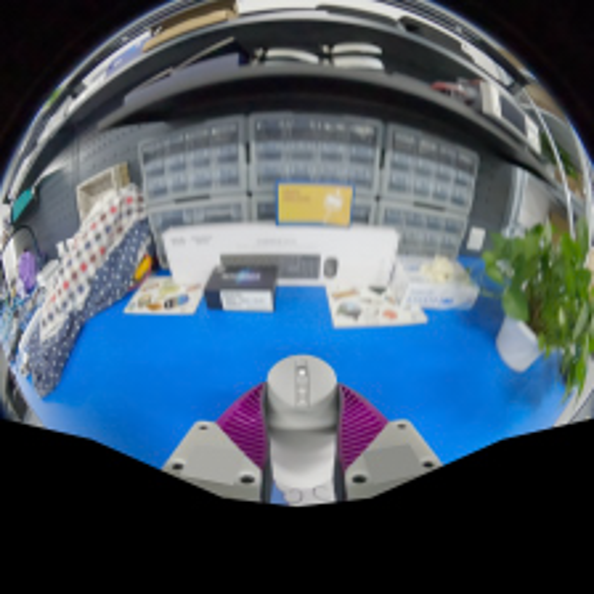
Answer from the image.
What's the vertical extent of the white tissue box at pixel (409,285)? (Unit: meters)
0.070 m
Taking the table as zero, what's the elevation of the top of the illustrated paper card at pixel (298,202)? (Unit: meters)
0.219 m
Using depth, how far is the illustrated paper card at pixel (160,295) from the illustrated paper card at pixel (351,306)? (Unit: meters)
0.448 m
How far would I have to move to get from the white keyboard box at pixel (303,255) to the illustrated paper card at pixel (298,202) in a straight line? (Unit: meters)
0.115 m
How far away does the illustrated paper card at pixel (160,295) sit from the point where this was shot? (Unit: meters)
0.497 m
